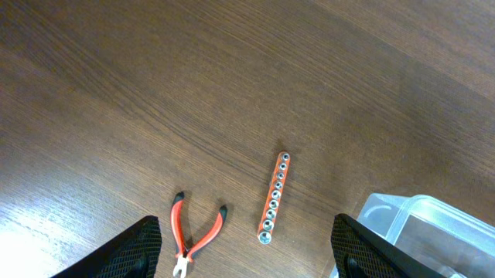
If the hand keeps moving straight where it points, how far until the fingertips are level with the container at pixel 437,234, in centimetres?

18.5 centimetres

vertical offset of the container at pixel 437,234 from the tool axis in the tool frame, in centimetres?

down by 20.1 centimetres

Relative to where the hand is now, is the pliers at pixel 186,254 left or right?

left

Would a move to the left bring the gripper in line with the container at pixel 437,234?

nope

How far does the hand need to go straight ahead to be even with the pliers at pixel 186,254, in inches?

6.1 inches

